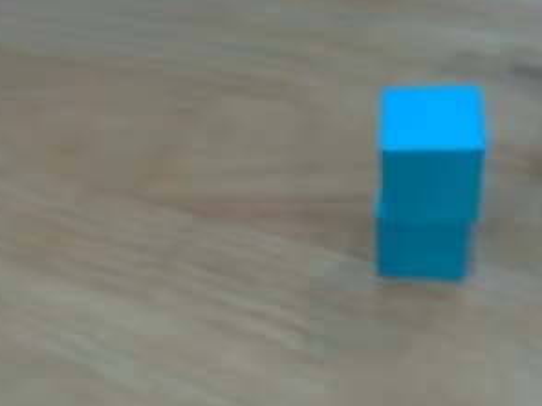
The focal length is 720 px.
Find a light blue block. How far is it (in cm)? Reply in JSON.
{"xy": [433, 134], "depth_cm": 20.7}
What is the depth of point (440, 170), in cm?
20.9
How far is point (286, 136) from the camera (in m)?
0.31
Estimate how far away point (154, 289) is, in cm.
26.4
